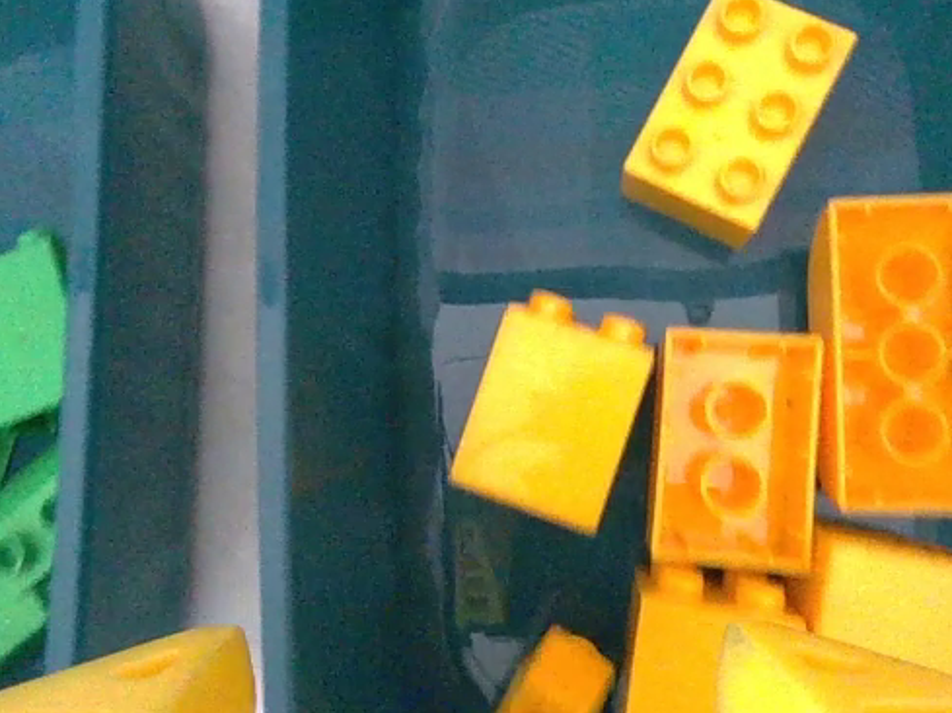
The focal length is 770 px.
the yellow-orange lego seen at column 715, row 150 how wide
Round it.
3 cm.
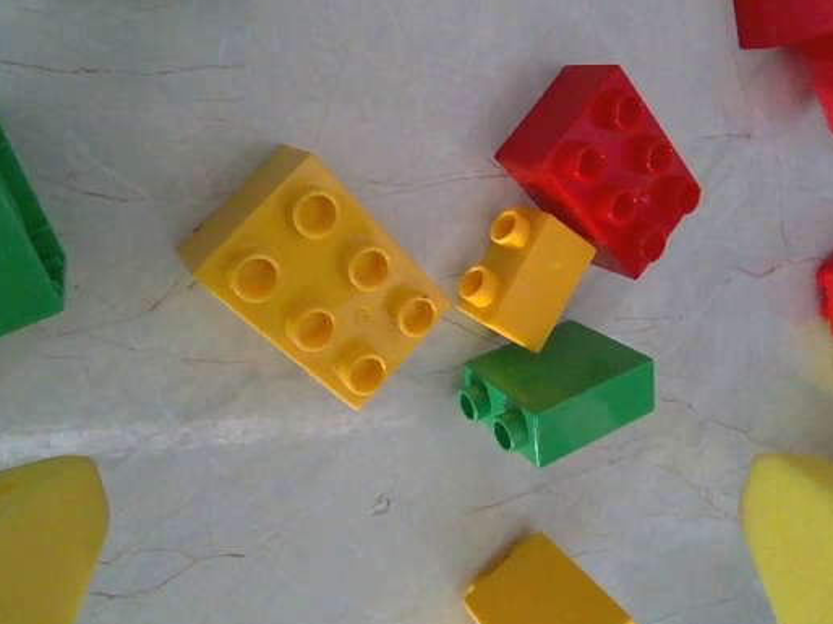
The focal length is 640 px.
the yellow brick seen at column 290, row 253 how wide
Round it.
3 cm.
